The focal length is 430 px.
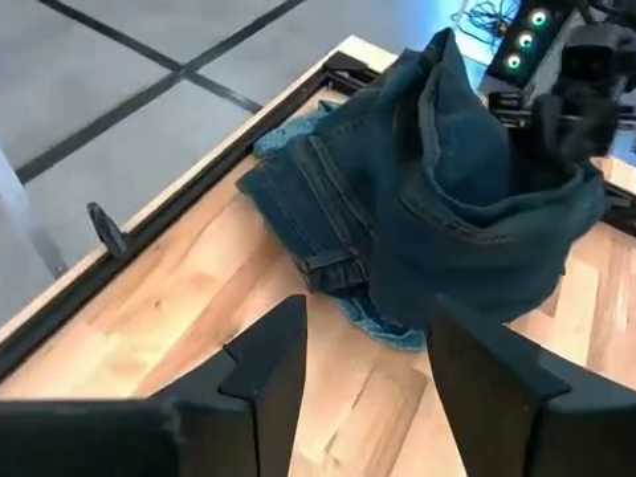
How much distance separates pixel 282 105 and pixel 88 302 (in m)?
0.393

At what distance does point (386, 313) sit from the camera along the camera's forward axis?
0.454 metres

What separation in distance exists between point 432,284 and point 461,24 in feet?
9.234

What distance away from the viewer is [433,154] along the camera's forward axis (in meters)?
0.397

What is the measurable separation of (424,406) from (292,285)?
189 millimetres

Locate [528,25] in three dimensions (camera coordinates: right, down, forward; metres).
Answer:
(1.099, -1.112, 2.198)

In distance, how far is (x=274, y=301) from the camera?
18.59 inches

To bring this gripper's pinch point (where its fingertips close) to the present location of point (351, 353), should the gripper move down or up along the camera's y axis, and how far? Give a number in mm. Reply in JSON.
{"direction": "down", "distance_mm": 101}

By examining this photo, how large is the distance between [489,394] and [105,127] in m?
1.920

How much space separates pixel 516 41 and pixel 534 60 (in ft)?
0.469

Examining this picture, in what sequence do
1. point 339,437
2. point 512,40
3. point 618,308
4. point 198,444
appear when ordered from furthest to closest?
1. point 512,40
2. point 618,308
3. point 339,437
4. point 198,444

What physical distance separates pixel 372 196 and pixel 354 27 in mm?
2383

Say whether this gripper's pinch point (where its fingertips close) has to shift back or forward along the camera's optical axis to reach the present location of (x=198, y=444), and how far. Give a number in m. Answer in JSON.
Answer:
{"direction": "back", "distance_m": 0.071}

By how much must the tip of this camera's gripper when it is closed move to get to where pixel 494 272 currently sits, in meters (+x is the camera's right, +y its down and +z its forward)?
(0.151, 0.011, 0.283)

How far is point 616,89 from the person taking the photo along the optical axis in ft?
1.425

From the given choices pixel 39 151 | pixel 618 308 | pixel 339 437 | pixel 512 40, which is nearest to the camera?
pixel 339 437

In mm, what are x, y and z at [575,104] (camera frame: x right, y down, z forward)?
(263, -137, 427)

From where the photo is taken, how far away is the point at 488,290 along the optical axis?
41.4 cm

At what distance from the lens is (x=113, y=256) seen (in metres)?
0.461

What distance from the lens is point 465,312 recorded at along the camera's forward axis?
9.1cm

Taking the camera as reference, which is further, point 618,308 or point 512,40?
point 512,40

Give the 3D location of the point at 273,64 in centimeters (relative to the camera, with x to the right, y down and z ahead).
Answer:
(-22.3, -88.0, 217.8)

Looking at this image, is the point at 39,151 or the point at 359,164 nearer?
the point at 359,164

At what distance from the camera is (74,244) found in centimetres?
138.7

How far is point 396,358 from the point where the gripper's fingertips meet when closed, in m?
0.367

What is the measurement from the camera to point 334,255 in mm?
448

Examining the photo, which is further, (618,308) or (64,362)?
(618,308)
